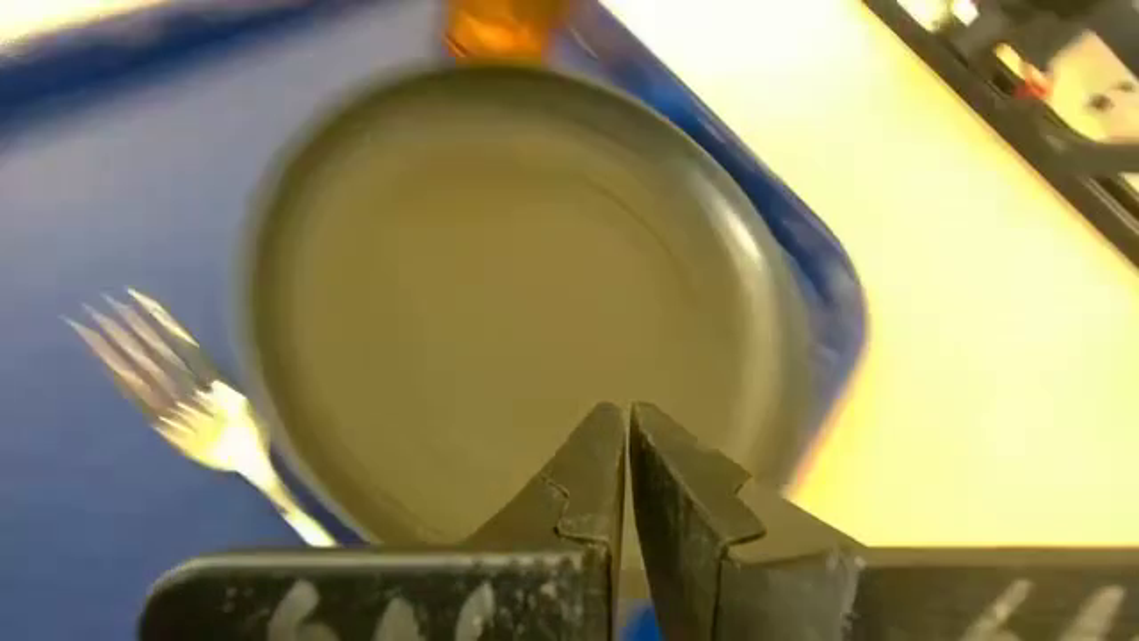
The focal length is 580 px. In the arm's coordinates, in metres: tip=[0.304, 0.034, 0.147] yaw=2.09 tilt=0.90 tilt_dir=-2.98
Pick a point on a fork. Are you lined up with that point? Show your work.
Fork: pixel (200, 412)
Spot straight below the gripper: (464, 524)
Gap right in the picture ≈ -0.102 m
Gap up in the picture ≈ 0.040 m
Picture right, in the arm's axes = (cos(yaw), sin(yaw)) = (cos(2.09), sin(2.09)) = (-0.496, 0.868)
Picture up, in the arm's axes = (-sin(yaw), cos(yaw)) = (-0.868, -0.496)
Move = gap right × picture right + gap up × picture up = -0.102 × (-0.496, 0.868) + 0.040 × (-0.868, -0.496) = (0.016, -0.108) m
New position = tip + move = (0.304, 0.034) + (0.016, -0.108) = (0.320, -0.074) m
Distance to move = √(0.016² + (-0.108)²) = 0.109 m
Lined up (within 0.02 m)? 0.109 ≥ 0.02, so no
